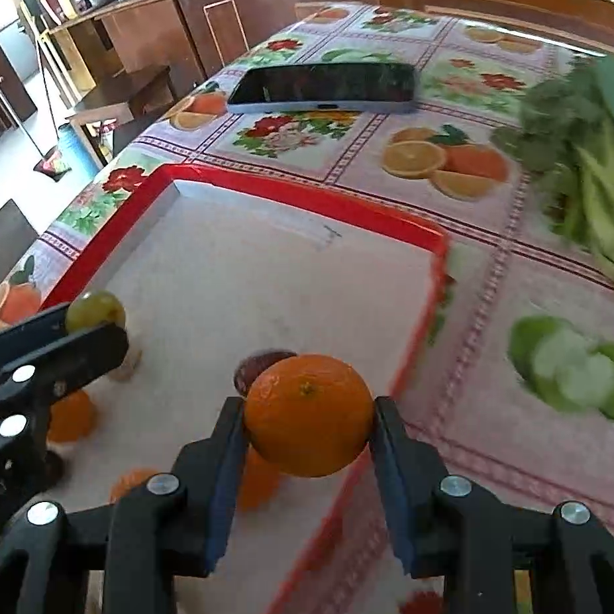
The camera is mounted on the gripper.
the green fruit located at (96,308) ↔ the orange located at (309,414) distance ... 3.8 inches.
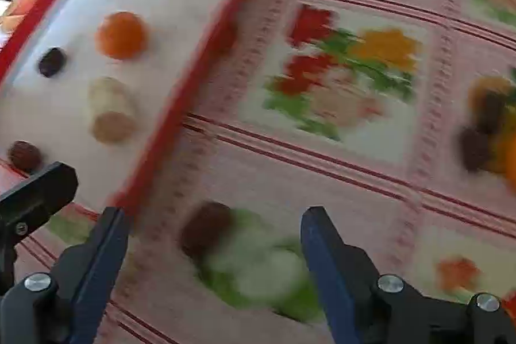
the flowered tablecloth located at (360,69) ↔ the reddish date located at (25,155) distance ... 9.2 inches.
